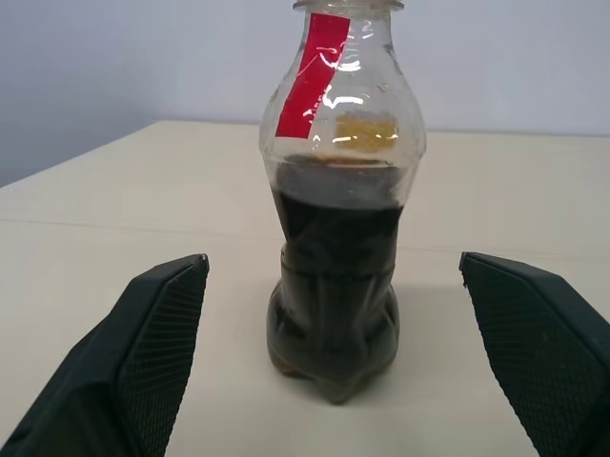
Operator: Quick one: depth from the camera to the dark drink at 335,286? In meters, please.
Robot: Around 0.136 meters.
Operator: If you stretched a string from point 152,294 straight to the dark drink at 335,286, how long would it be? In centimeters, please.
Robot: roughly 7.7 centimeters
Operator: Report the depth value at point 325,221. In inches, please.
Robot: Looks like 4.8 inches.
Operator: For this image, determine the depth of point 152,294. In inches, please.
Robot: 2.8 inches or so.
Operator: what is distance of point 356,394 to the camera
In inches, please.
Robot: I'd say 6.3 inches.
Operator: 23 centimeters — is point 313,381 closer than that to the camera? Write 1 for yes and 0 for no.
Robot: 1
